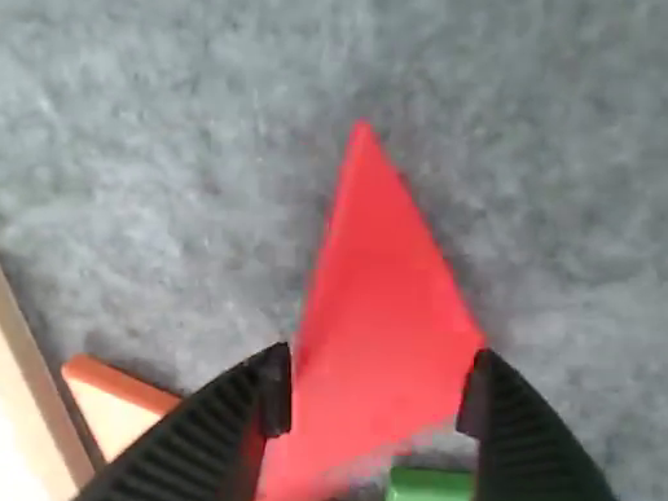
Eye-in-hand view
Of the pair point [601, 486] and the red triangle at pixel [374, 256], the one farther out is the red triangle at pixel [374, 256].
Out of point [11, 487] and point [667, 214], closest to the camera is point [667, 214].
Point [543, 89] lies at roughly 11.7 cm from the camera.
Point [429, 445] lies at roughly 14.8 cm from the camera.
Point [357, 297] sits 13.0 cm from the camera.
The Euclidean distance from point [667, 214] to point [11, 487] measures 17.2 cm.
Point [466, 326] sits 13.2 cm from the camera.
